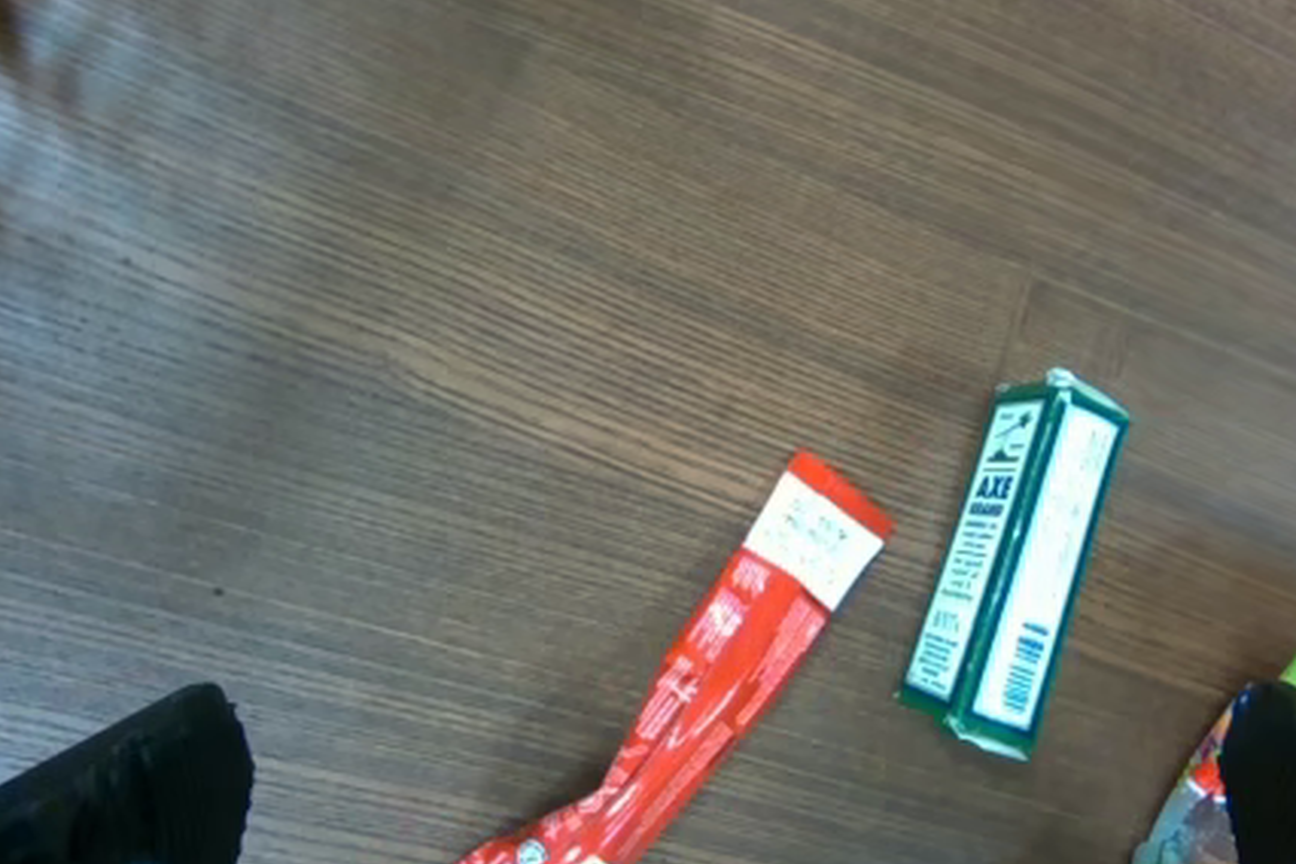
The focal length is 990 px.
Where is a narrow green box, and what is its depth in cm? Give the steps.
Position in the image: (1032, 506)
Endpoints: (959, 737), (1077, 382)
Apparent size = √((1077 - 959)² + (737 - 382)²) = 374 px
Actual size ≈ 9.8 cm
Distance from the camera = focal length × actual size / apparent size = 990 × 9.8 / 374 = 25.9 cm
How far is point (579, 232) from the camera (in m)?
0.27
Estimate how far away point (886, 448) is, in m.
0.28
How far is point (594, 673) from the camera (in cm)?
25.7
